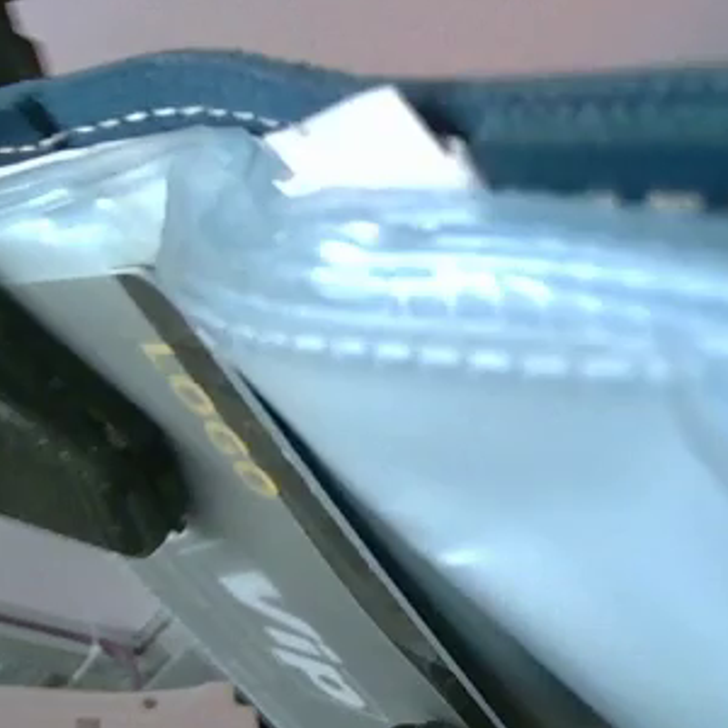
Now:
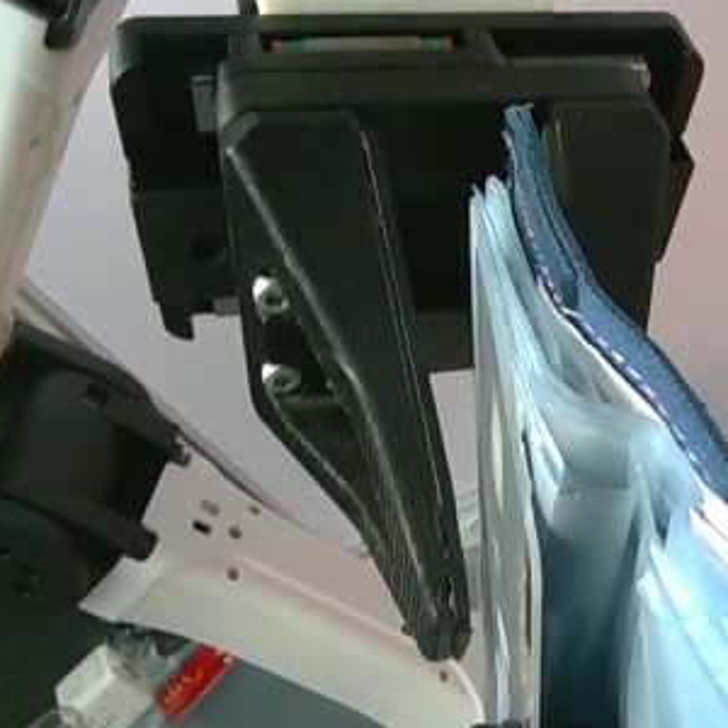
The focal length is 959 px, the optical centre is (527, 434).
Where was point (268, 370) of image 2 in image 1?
moved
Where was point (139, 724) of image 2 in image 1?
out of view
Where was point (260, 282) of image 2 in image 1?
moved
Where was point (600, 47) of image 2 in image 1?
moved
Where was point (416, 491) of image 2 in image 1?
moved
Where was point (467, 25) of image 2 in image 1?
moved
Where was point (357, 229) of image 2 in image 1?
moved
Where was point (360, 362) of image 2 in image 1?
moved
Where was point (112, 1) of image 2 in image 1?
out of view
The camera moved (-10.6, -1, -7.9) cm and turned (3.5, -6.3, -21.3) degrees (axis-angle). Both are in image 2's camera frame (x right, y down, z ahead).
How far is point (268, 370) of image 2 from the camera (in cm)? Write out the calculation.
Same point in image 1: it moved, so can't triangulate
Depth: about 17.3 cm
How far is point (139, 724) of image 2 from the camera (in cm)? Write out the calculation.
Same point in image 1: out of view, so can't triangulate
Depth: about 85.7 cm
